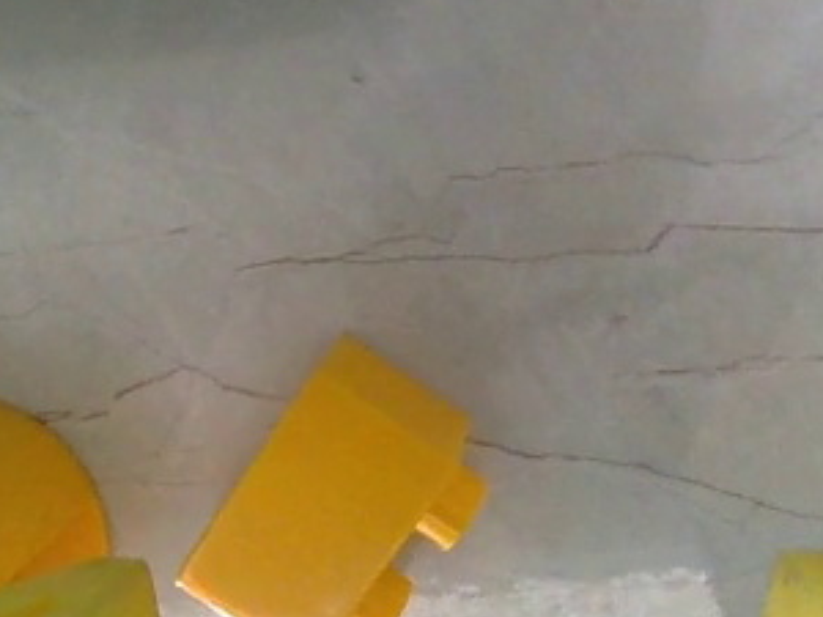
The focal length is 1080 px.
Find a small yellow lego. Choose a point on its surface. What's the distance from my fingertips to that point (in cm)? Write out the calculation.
Where the fingertips would meet: at (457, 613), depth: about 9.3 cm
Small yellow lego: at (333, 503), depth: about 11.9 cm
Forward = object depth - fingertip depth = 11.9 - 9.3 = 2.6 cm
Right of the fingertips: about -1.3 cm
Down from the fingertips: about -0.2 cm
Distance = sqrt(forward^2 + right^2 + down^2) = sqrt(2.6^2 + (-1.3)^2 + (-0.2)^2) = 2.9 cm
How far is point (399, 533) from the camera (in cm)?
11.9
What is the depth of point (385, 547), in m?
0.12
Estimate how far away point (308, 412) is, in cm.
11.8
